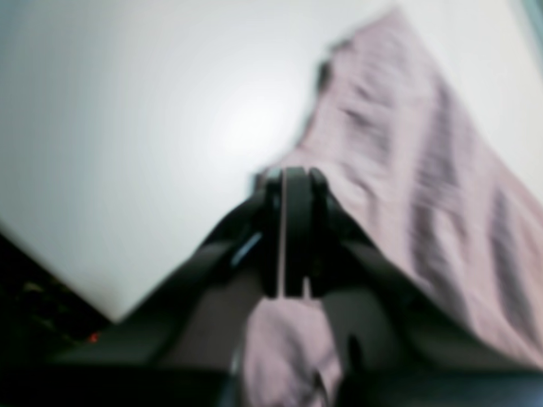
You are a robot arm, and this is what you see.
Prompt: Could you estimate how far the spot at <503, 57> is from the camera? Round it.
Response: Depth: 44 cm.

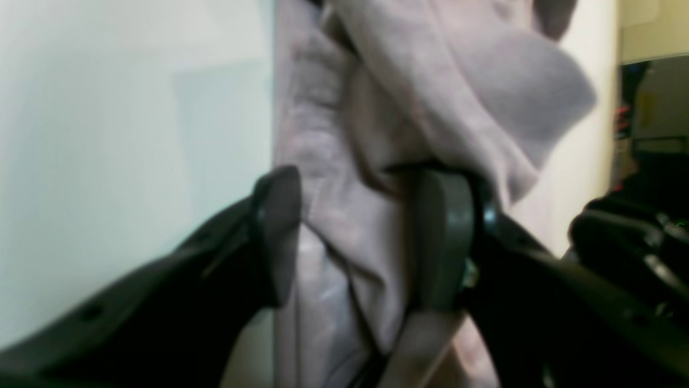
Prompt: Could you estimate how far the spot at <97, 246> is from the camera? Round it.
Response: Depth: 8 cm.

